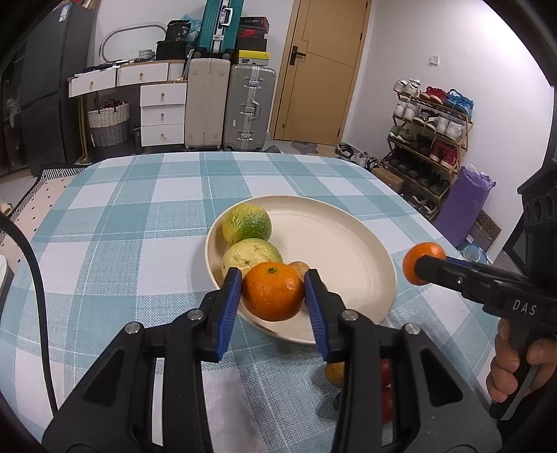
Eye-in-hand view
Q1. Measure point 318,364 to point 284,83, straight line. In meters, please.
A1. 2.498 m

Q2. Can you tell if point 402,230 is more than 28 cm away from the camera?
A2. yes

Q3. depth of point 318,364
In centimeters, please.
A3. 15.7 cm

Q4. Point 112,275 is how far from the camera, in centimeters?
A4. 18.4 cm

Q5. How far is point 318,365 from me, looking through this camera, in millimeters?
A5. 156 mm

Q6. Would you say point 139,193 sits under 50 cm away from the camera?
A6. yes

